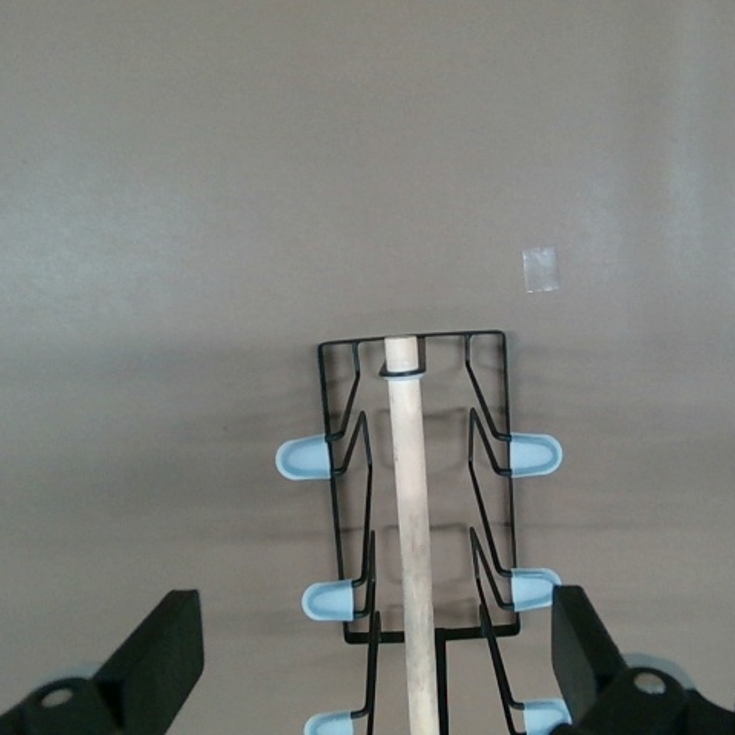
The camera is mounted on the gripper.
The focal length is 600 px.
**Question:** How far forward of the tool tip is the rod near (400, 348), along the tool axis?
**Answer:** Around 87 millimeters

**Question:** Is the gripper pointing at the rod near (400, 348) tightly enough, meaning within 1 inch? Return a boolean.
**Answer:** False

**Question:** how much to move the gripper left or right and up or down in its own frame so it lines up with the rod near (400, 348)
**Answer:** Right by 3 millimeters and up by 65 millimeters

